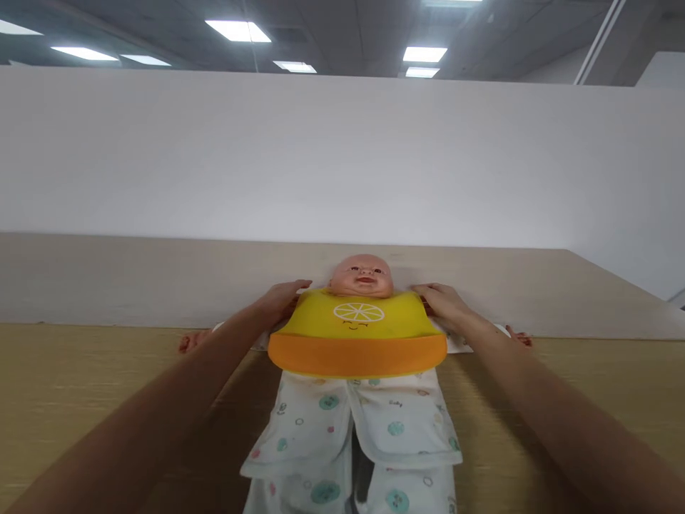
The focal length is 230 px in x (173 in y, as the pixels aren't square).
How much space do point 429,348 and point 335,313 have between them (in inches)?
5.37

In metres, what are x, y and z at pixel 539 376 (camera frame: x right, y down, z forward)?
(0.208, 0.169, 0.227)

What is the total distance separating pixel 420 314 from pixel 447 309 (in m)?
0.045

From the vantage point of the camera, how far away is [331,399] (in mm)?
225

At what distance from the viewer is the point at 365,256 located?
0.422 m

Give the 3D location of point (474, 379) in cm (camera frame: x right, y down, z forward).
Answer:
(17.6, 21.8, 29.6)

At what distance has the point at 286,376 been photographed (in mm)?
269

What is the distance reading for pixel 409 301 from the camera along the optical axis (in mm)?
380

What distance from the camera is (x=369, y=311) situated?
332mm

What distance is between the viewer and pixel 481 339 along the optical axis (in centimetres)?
27.1

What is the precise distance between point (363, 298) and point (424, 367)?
0.541 ft

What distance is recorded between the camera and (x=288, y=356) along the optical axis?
0.268m

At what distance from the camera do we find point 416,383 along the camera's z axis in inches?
9.72

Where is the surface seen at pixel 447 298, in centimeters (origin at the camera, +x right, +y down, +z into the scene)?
(15.7, 8.2, 33.4)

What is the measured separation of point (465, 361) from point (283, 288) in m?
0.306

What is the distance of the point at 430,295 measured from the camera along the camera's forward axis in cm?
34.7
